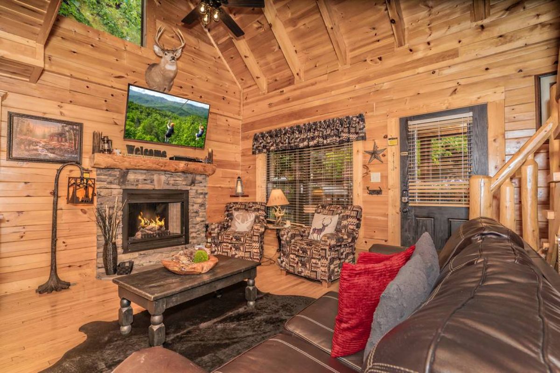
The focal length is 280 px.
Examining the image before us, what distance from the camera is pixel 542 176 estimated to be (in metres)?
2.95

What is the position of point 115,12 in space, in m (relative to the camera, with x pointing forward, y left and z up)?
(4.25, 2.50, 2.65)

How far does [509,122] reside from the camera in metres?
3.12

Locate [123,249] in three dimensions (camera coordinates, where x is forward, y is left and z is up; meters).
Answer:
(4.11, 2.30, -0.93)

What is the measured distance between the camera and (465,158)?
3.38 metres

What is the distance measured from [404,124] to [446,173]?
2.80 feet

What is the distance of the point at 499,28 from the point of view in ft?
10.5

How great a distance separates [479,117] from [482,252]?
303 cm

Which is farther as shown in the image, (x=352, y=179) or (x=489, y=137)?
(x=352, y=179)

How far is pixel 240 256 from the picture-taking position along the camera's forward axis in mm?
4414

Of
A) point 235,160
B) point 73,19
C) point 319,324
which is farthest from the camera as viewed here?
point 235,160

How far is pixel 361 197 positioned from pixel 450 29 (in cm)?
243

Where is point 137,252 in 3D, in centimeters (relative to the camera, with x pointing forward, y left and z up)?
(424, 216, -100)

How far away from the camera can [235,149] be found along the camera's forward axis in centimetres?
581

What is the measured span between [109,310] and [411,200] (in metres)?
3.75

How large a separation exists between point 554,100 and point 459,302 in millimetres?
2865

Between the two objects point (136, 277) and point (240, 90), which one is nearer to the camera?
point (136, 277)

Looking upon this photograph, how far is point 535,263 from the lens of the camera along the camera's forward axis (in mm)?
1104

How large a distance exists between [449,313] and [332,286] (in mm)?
3254

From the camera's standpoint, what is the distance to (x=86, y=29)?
154 inches

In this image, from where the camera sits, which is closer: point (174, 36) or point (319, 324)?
point (319, 324)

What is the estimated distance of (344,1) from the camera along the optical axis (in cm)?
396

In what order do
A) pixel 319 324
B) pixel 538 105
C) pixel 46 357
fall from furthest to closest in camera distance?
1. pixel 538 105
2. pixel 46 357
3. pixel 319 324
